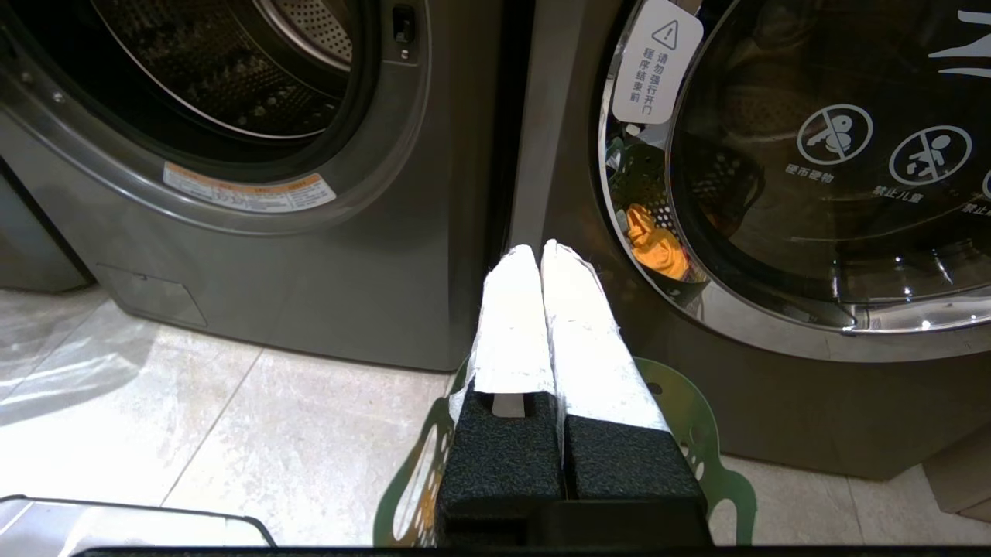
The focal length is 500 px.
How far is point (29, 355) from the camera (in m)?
0.84
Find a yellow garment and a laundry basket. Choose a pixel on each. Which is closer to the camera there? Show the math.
Yellow garment: pixel (659, 252), depth ≈ 52.1 cm
Laundry basket: pixel (414, 519), depth ≈ 44.5 cm
Comparison: 44.5 < 52.1
Closer to the camera: laundry basket
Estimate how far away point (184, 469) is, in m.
0.73
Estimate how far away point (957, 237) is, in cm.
44.8
